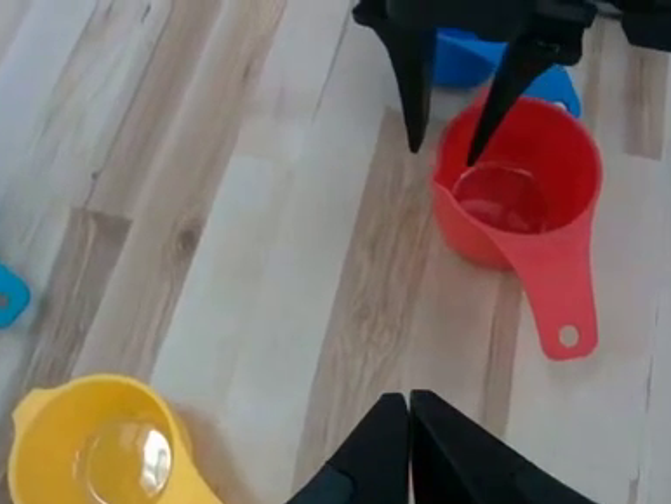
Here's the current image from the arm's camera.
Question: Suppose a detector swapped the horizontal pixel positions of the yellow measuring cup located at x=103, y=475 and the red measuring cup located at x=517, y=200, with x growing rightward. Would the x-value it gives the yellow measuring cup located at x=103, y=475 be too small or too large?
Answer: too large

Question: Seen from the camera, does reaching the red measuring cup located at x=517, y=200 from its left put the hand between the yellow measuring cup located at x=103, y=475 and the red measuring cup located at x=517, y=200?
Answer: yes

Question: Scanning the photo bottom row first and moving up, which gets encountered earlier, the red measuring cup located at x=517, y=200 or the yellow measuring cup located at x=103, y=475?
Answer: the yellow measuring cup

